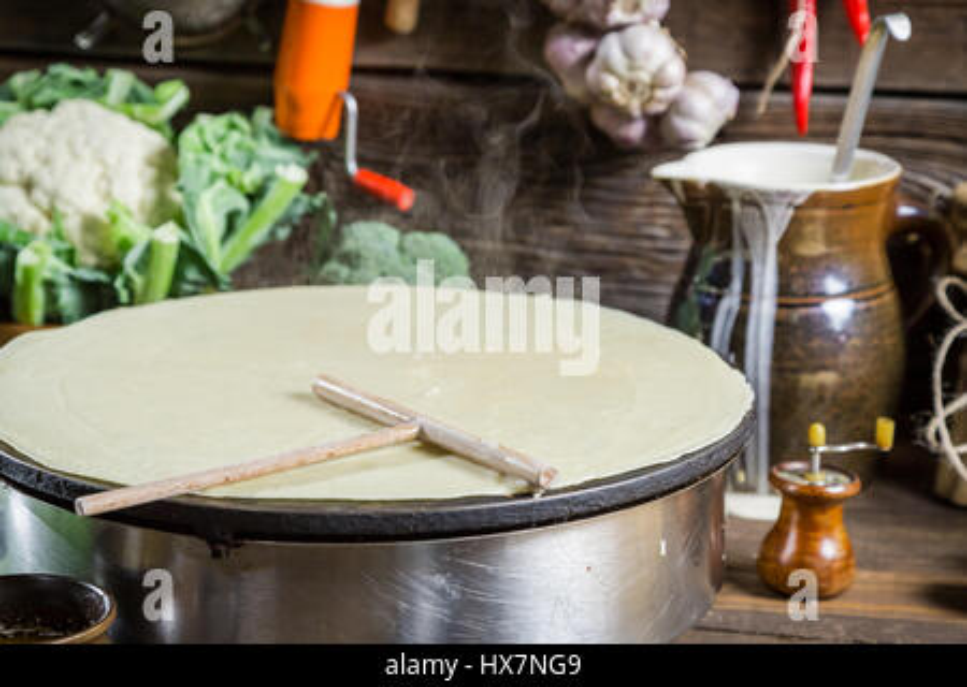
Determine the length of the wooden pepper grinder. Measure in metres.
around 0.11 m
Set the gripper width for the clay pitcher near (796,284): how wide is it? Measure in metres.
around 0.17 m
